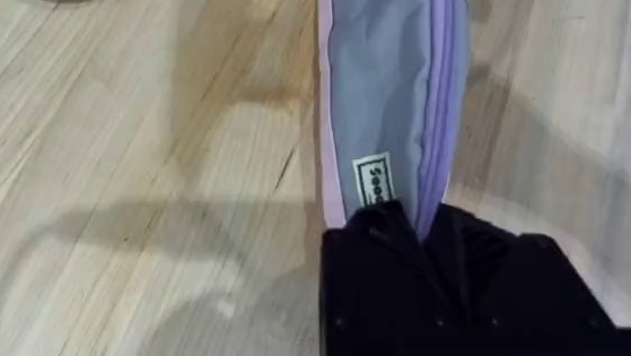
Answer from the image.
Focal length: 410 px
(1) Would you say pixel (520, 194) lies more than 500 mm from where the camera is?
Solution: Nope.
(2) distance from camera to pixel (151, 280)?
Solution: 234 mm.
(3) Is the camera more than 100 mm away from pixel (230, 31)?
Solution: Yep.
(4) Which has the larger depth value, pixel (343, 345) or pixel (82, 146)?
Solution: Pixel (82, 146).
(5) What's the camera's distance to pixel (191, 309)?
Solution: 235 mm.
